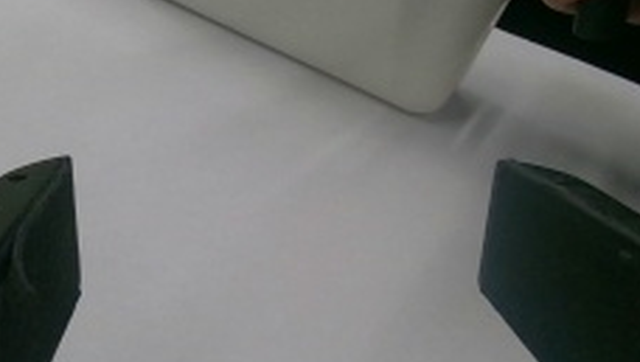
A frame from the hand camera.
The spot at (x=520, y=37) from the spot at (x=270, y=82), distance?
[A] 33.4 centimeters [B] 19.7 centimeters
Answer: A
The spot at (x=124, y=214) from the spot at (x=85, y=228), distance?
[A] 1.9 centimeters [B] 3.9 centimeters
Answer: A
The spot at (x=242, y=40) from the spot at (x=122, y=329), distance?
[A] 37.7 centimeters [B] 17.3 centimeters [C] 25.5 centimeters [D] 11.7 centimeters
Answer: C
Distance from camera to the spot at (x=242, y=40) minus distance to the spot at (x=122, y=329): what is it?
[A] 10.0 centimeters [B] 21.0 centimeters [C] 4.7 centimeters
Answer: B
Is the spot at (x=394, y=211) nearer the camera than the spot at (x=270, y=82), or is it the reverse?
[A] the spot at (x=270, y=82) [B] the spot at (x=394, y=211)
Answer: B
The spot at (x=520, y=37) and the spot at (x=124, y=214): which of them is farther from the lens?
[A] the spot at (x=124, y=214) [B] the spot at (x=520, y=37)
Answer: B
Need depth of the spot at (x=85, y=228) from the camera.
[A] 44.3 centimeters [B] 22.7 centimeters [C] 11.6 centimeters
Answer: B
